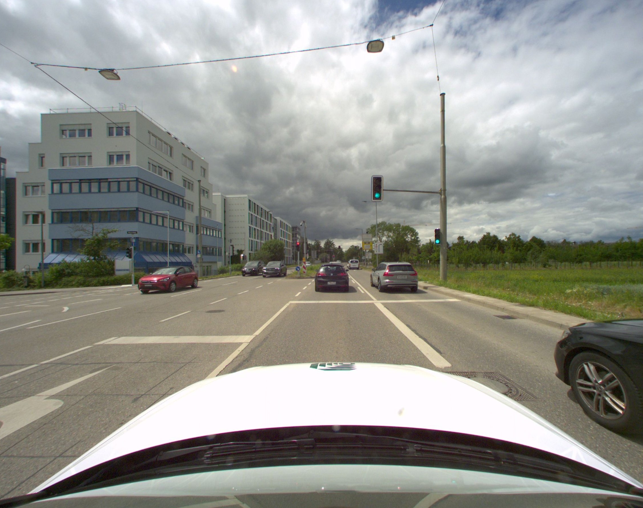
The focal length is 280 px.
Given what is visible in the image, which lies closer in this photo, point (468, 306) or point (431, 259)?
point (468, 306)

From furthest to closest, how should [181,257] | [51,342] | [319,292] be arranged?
1. [181,257]
2. [319,292]
3. [51,342]

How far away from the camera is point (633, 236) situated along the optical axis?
2024 inches

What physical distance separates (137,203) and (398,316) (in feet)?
123

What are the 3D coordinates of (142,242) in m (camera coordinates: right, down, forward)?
(-22.57, -1.35, 35.62)

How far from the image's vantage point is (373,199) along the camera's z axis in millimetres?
15187

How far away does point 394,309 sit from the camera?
852 cm

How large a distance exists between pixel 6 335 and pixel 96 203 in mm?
35708

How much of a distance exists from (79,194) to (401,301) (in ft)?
139

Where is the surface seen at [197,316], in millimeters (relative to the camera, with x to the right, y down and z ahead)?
(-3555, 1787, 7995)

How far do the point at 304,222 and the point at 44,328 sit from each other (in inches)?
1053

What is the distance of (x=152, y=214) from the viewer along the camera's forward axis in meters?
37.3

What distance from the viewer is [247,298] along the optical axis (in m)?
11.8

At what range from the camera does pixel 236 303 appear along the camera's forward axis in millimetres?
10400

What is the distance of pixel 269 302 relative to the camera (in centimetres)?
1049

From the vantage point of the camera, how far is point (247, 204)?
72.6 meters

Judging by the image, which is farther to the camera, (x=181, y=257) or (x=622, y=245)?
(x=622, y=245)

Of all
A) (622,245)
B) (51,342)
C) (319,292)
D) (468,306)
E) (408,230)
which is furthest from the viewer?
(408,230)

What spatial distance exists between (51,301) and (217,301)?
9.78m

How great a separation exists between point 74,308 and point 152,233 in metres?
29.9

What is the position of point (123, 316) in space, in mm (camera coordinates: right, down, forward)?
(-6005, 1885, 8531)

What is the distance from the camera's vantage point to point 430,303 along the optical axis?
9.66 metres

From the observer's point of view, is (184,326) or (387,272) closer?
(184,326)
